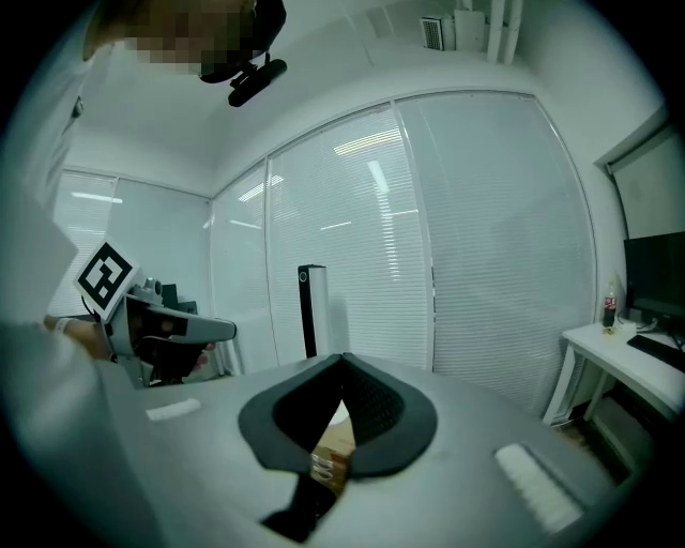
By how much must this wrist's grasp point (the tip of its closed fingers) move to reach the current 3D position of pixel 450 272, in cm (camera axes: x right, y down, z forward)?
(56.5, -6.4, 64.9)

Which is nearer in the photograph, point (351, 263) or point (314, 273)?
point (314, 273)

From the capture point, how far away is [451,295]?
75.5 cm

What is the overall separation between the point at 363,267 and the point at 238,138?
2329 millimetres

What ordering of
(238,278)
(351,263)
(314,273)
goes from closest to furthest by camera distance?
(314,273) → (351,263) → (238,278)

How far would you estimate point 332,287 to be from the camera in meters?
1.035

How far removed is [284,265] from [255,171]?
3.499 feet

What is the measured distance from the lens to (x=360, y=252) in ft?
3.132

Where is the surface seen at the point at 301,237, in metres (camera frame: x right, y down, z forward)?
(-0.298, -0.267, 1.120)

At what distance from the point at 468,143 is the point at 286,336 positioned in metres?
1.828

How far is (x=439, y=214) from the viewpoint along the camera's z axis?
76.7cm

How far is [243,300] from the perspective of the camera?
4.660ft

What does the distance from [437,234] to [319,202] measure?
773 millimetres

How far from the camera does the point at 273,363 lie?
1294 mm

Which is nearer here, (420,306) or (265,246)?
(420,306)

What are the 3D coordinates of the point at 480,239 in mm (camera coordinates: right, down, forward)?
(710, -183, 682)

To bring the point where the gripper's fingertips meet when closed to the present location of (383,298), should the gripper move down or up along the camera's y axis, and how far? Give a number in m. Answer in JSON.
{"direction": "down", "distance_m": 0.083}

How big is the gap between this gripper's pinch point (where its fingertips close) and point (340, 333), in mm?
974

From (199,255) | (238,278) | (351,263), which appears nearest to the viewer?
(351,263)

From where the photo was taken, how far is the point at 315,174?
3.495 feet

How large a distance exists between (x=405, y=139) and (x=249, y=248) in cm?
149.1

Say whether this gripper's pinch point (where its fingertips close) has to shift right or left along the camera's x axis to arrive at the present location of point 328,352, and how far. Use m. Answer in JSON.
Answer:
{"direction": "left", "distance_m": 0.067}

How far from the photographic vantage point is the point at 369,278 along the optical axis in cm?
93.7

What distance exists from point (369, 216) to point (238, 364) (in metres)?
1.935

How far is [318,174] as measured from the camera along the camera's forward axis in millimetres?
1055

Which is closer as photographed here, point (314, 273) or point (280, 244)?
point (314, 273)

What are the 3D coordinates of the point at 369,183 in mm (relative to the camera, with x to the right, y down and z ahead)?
(165, -561, 914)
